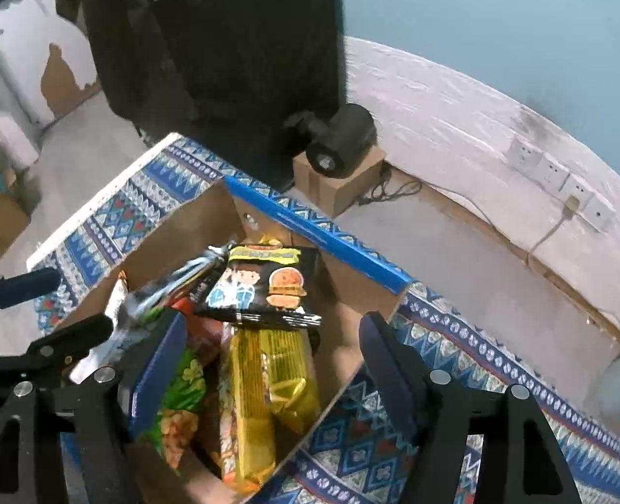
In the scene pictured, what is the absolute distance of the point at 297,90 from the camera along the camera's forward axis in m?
0.673

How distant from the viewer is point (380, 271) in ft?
0.794

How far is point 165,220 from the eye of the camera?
0.274 metres

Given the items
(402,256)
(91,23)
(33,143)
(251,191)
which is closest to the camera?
(251,191)

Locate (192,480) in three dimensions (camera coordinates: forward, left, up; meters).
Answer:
(0.228, 0.111, -0.239)

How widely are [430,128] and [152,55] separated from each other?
2.245ft

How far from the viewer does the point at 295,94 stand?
2.223 feet

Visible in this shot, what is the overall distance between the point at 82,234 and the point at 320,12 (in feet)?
2.286

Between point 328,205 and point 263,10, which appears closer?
point 263,10

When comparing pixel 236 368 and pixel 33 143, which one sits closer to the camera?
pixel 236 368

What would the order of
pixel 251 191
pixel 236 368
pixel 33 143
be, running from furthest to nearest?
pixel 33 143
pixel 251 191
pixel 236 368

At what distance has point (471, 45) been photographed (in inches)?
18.53

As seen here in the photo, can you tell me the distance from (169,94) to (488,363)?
0.665 meters

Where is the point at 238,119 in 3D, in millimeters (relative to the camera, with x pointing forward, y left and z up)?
(605, 152, 291)

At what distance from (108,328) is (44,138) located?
2281 mm

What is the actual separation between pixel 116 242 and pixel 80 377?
0.253 m

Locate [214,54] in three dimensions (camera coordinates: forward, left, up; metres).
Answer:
(0.450, 0.166, 0.366)

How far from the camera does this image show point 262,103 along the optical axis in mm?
621

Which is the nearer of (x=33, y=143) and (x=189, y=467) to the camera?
(x=189, y=467)

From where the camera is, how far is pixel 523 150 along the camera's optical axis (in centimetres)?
55.8

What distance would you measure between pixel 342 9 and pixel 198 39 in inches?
16.82

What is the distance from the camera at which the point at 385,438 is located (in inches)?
9.59

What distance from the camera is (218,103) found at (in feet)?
1.762
